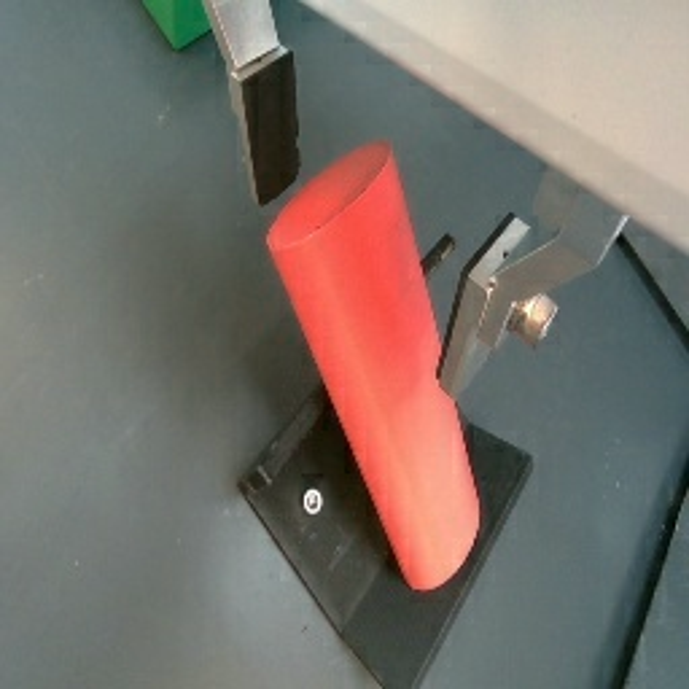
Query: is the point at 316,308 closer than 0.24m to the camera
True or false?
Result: True.
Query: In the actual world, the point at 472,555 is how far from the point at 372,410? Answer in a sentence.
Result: The estimated distance from the point at 372,410 to the point at 472,555 is 0.098m.
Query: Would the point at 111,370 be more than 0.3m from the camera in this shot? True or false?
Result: False.
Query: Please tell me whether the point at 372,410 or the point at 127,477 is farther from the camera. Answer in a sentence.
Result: Seen from the camera, of the point at 372,410 and the point at 127,477 the further one is the point at 127,477.
